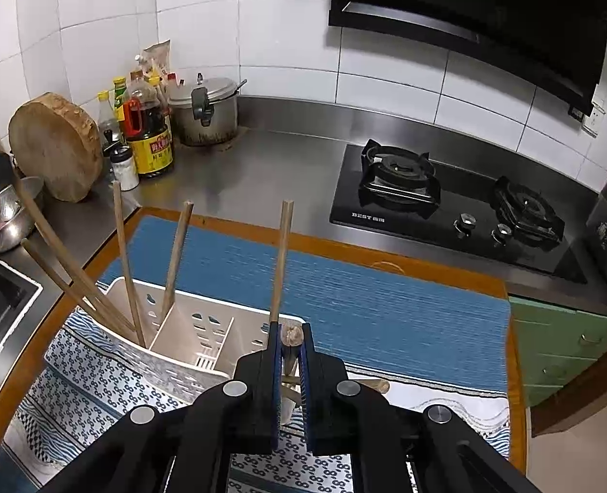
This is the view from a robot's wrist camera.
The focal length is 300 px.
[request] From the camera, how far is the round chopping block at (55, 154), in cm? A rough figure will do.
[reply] 51 centimetres
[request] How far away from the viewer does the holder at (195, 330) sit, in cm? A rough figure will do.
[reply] 28 centimetres
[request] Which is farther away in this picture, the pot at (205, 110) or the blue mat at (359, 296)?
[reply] The pot
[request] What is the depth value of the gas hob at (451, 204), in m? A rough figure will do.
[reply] 0.71 metres
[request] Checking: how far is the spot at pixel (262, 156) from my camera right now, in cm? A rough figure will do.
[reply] 82 centimetres
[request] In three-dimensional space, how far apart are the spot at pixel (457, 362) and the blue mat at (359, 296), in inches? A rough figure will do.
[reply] 7 inches
